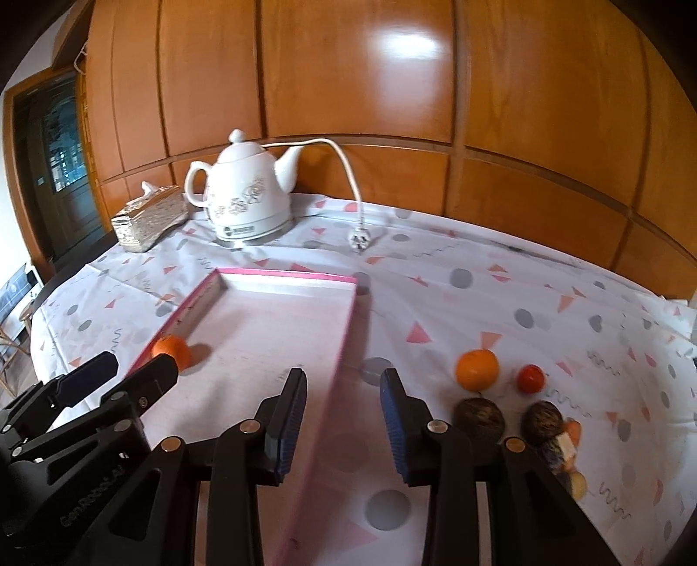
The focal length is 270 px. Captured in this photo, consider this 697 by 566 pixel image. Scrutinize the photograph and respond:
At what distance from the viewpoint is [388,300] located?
294 mm

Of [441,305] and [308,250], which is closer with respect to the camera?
[441,305]

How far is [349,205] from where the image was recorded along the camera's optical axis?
46.0cm

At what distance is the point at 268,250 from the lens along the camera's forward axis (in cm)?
38.8

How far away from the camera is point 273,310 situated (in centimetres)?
29.1

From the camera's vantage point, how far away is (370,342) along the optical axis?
25.4 centimetres

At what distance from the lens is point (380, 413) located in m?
0.198

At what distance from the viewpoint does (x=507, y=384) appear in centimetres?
21.4

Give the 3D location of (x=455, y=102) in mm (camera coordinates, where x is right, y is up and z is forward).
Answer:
(180, 323, 314)

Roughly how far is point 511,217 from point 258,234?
444 millimetres

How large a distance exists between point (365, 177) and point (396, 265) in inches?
8.53

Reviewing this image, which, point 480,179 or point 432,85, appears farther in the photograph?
point 480,179

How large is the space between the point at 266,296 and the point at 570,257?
51.5 centimetres

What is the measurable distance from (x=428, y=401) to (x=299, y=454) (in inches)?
4.38

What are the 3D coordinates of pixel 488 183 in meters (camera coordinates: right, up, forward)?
(0.251, 0.206, 0.378)

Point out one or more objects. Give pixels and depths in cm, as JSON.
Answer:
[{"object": "small red fruit", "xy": [530, 379], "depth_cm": 19.8}, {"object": "patterned white tablecloth", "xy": [479, 279], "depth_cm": 31.4}]

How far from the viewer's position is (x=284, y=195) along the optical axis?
1.376 feet

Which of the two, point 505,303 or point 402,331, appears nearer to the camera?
point 402,331
